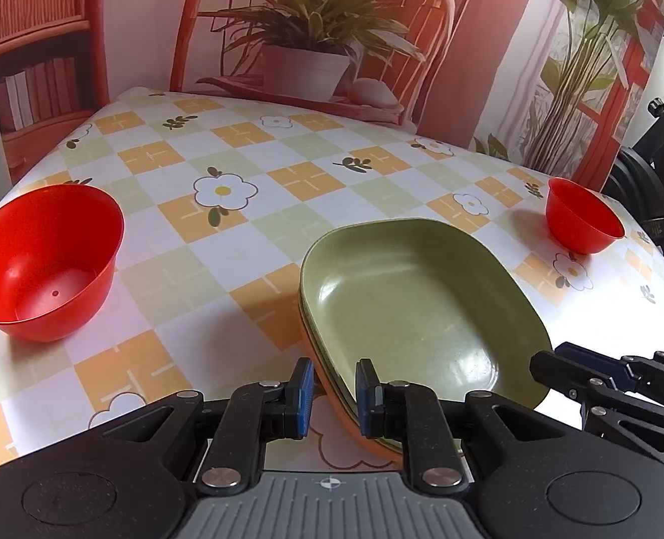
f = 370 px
### camera to the spot at (461, 99) distance pls
1. 60 cm
2. 31 cm
1. 60 cm

### Is the spot at (140, 168) farther from the camera than the spot at (466, 199), or is it the other way around?
1. the spot at (466, 199)
2. the spot at (140, 168)
1. the spot at (466, 199)

### So how far away from us is the spot at (532, 267) in this picture?
1. 17 cm
2. 67 cm
3. 34 cm
3. 34 cm

### how about the spot at (314, 140), is it farther than 70 cm from the camera
1. No
2. Yes
1. No

### Give me the range from the camera to the spot at (615, 126).
1. 91 cm
2. 62 cm
2. 62 cm

### What depth does the camera see the spot at (504, 157) at?
1. 38 cm
2. 68 cm
3. 21 cm
2. 68 cm

### Can you estimate how far the spot at (615, 126) is from the spot at (140, 168)?
1. 43 cm
2. 90 cm
2. 90 cm

